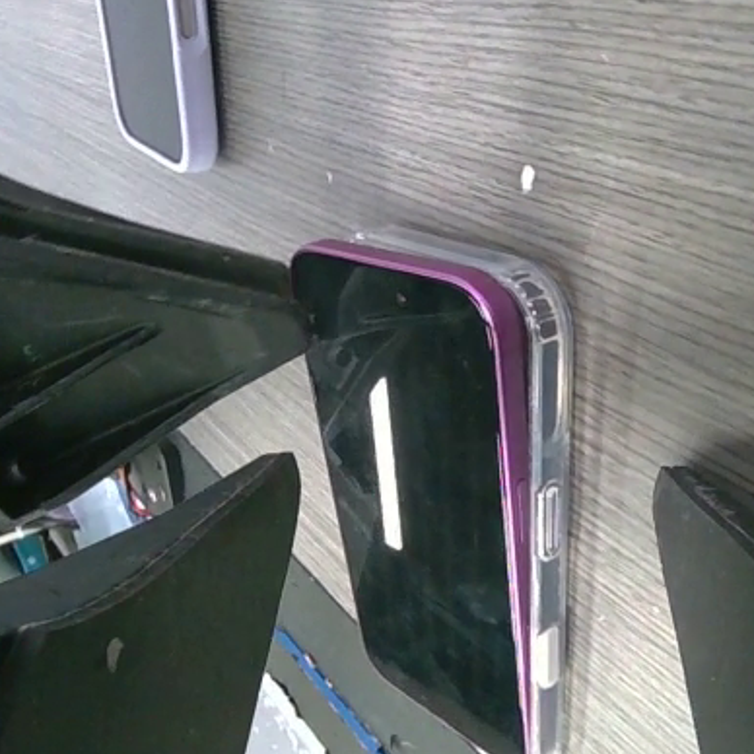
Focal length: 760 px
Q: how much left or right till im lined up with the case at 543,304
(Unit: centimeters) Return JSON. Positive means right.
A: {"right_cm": 1.4}
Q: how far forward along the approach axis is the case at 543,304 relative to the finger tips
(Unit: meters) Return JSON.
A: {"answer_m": 0.030}
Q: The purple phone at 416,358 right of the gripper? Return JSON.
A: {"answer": false}
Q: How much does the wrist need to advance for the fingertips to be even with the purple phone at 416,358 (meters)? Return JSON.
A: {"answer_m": 0.031}
